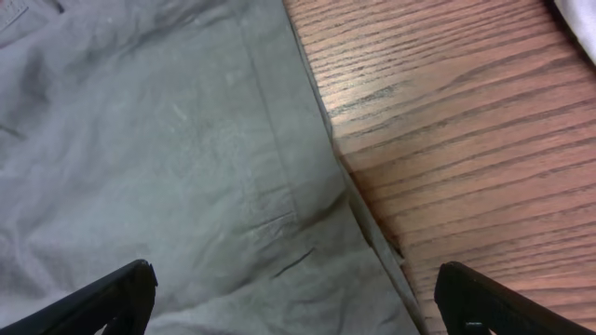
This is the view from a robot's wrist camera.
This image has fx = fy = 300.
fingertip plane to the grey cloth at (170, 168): 10.2 cm
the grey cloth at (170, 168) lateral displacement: 8.0 cm left
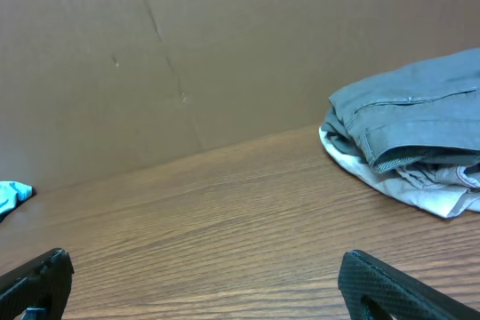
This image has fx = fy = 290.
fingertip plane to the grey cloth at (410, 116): 24.2 cm
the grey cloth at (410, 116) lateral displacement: 22.8 cm right
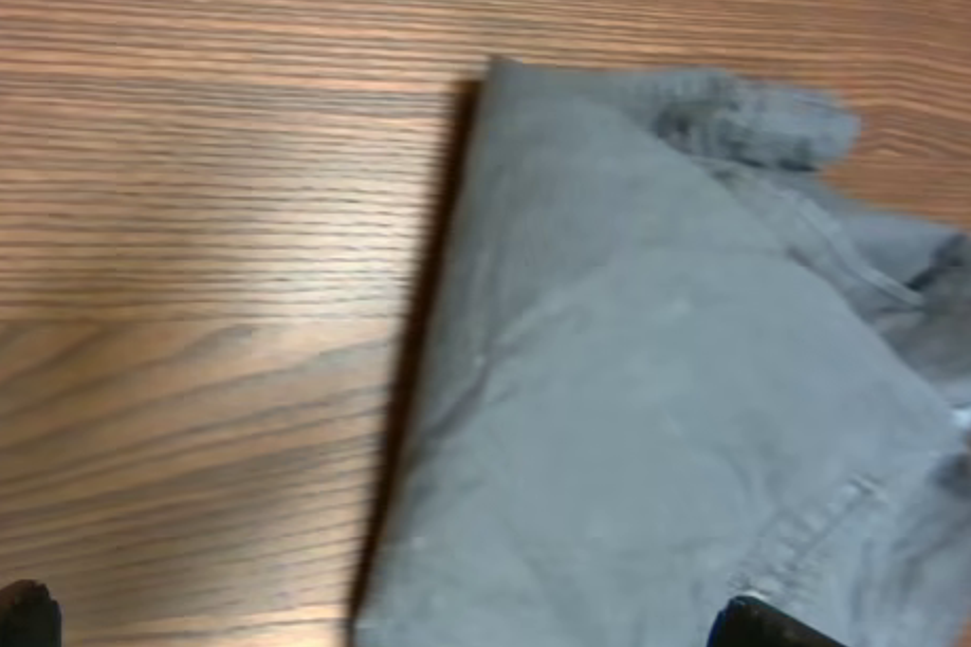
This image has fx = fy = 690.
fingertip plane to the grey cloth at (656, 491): 16.3 cm
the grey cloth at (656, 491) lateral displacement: 11.1 cm right
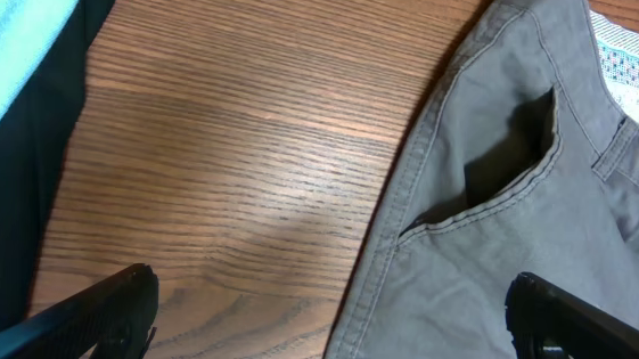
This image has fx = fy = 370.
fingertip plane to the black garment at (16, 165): 6.4 cm
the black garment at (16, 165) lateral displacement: 13.2 cm left
